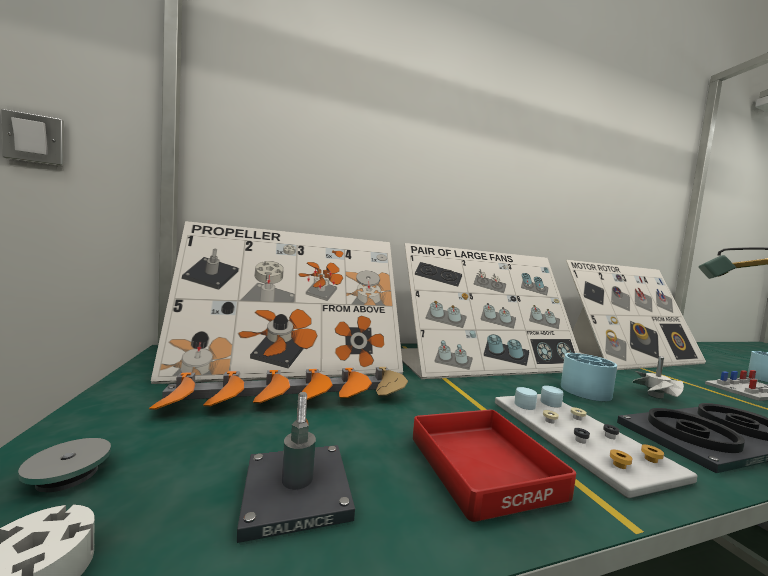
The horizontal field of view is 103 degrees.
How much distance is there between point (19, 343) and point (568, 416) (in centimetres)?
100.0

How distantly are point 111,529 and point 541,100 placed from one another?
1.20m

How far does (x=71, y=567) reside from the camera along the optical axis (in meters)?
0.19

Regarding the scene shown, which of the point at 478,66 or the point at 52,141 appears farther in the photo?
the point at 478,66

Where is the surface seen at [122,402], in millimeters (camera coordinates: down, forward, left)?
(155, 415, 355)

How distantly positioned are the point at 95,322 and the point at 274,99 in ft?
1.99

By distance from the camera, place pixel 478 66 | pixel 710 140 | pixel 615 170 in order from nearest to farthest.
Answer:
pixel 478 66
pixel 615 170
pixel 710 140

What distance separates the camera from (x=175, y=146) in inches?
24.33

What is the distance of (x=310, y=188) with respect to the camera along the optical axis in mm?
730

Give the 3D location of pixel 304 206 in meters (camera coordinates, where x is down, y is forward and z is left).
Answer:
(-0.195, 0.730, 0.190)

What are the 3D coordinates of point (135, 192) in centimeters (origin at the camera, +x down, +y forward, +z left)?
(-19.6, 62.8, 51.0)

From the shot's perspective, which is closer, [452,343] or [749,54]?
[452,343]

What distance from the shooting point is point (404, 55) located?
2.506ft

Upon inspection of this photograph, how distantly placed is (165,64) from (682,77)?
1562 mm

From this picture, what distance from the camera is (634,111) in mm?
1012

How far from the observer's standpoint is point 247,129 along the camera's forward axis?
0.68m

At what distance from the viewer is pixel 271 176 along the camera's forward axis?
70.2cm

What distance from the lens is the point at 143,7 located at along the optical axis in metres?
0.60

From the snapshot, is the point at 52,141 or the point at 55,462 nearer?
the point at 55,462

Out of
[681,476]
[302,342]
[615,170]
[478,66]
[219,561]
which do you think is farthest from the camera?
[615,170]

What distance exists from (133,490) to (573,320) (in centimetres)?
114.6

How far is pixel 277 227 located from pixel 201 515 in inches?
22.80

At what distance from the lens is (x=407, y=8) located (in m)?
0.75
